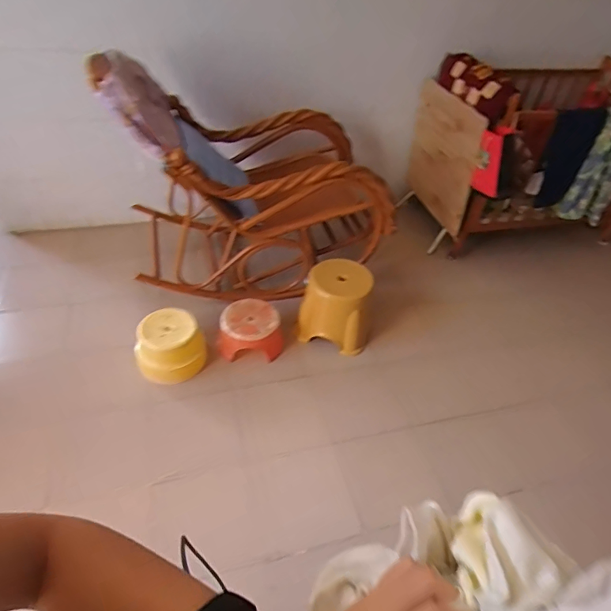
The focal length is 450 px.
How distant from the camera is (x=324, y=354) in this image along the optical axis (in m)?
1.84

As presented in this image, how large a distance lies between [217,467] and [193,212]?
1074mm

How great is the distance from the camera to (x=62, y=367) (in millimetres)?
1806

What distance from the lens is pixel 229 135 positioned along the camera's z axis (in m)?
2.05

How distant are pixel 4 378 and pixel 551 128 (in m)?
2.60

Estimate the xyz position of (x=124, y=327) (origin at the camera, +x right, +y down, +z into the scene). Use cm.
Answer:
(-75.1, 9.0, 186.7)

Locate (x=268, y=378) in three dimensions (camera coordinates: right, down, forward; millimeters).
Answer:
(-143, 285, 1759)

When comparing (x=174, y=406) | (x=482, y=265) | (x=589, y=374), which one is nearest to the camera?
(x=174, y=406)

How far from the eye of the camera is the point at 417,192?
2.48m

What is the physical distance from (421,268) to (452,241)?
228mm

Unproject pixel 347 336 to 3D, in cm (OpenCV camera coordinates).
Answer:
(17.1, 12.6, 183.8)

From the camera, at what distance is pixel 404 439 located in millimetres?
1582

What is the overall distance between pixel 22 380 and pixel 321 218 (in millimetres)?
1357

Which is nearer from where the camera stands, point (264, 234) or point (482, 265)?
point (264, 234)

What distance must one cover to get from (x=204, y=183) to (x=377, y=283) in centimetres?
92.1

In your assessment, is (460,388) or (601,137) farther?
(601,137)

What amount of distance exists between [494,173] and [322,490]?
4.865 feet

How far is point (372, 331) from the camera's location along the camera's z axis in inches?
76.13

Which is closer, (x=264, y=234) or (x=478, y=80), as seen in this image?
(x=264, y=234)

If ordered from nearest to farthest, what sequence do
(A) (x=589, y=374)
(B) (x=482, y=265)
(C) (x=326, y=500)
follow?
(C) (x=326, y=500) → (A) (x=589, y=374) → (B) (x=482, y=265)

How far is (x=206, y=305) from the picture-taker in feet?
6.60

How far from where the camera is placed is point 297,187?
169.5cm

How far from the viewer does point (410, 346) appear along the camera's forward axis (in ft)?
6.29
